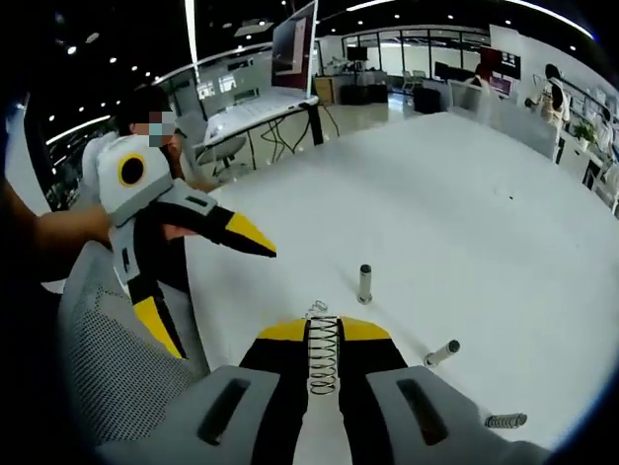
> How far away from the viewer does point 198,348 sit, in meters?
That's 0.212 meters.
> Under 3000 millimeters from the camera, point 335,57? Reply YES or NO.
NO.
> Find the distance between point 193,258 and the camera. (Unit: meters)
I'd estimate 0.323 meters.
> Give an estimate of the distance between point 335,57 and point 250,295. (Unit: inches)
Around 244.1 inches, point to point.
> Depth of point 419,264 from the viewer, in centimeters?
Looks like 24.1 centimeters.
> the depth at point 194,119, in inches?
68.1 inches, roughly.
